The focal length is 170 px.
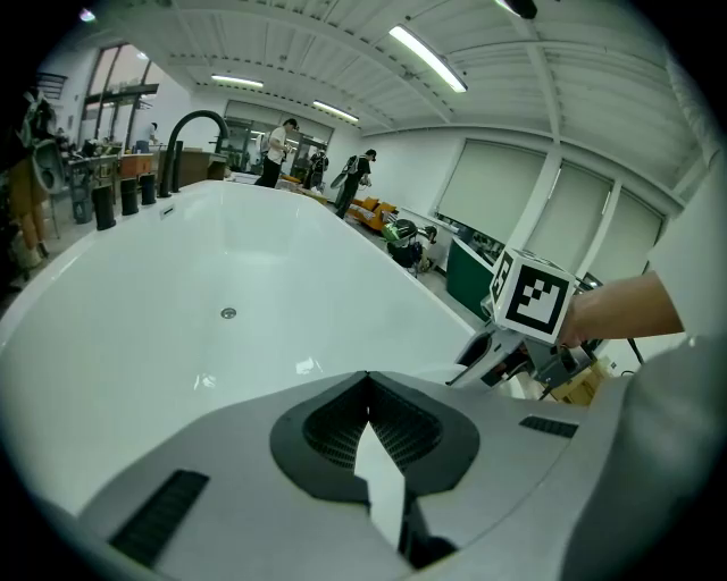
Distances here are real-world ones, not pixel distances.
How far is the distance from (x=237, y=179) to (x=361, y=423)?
5.791 m

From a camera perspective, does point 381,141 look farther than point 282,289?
Yes

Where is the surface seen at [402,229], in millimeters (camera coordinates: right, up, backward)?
(448, 731, -1963)

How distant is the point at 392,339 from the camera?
1.306 ft

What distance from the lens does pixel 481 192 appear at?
2.356 meters

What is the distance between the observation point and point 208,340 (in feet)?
1.560

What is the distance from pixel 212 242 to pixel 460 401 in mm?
1250

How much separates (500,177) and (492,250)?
127.2 cm

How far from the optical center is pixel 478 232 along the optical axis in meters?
2.477

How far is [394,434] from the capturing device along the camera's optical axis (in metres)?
0.074

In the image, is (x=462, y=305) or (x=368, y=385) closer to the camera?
(x=368, y=385)

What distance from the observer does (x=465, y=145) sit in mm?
2425

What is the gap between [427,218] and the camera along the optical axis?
2486 millimetres

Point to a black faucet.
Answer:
(173, 139)

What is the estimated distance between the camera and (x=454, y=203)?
9.012ft

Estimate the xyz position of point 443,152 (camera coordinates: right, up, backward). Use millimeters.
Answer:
(1566, 2771, -2710)

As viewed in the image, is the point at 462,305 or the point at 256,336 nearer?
the point at 256,336

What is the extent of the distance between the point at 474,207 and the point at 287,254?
9.842 feet
